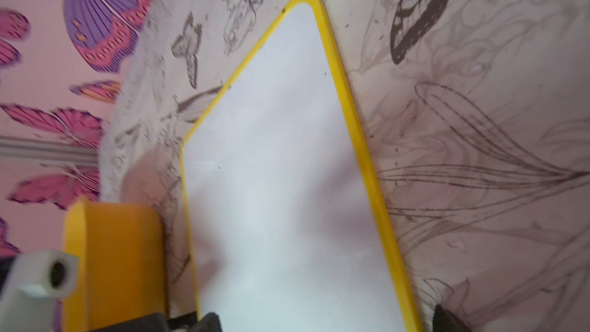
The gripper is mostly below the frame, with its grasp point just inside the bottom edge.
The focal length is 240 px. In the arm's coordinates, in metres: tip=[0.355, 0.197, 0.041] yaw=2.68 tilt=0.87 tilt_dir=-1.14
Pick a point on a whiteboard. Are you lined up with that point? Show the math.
Whiteboard: at (294, 279)
Where the gripper would land, going straight down: (371, 304)
Gap right in the image ≈ -0.055 m
Gap up in the image ≈ 0.000 m
Image right, in the arm's axes = (cos(yaw), sin(yaw)) = (cos(2.68), sin(2.68)) = (-0.895, 0.445)
Image up, in the arm's axes = (-sin(yaw), cos(yaw)) = (-0.445, -0.895)
Move = gap right × image right + gap up × image up = -0.055 × (-0.895, 0.445) + 0.000 × (-0.445, -0.895) = (0.049, -0.024) m
New position = tip + move = (0.355, 0.197) + (0.049, -0.024) = (0.404, 0.173) m
Length of the move = √(0.049² + (-0.024)²) = 0.055 m
Lined up (within 0.02 m)? 0.055 ≥ 0.02, so no
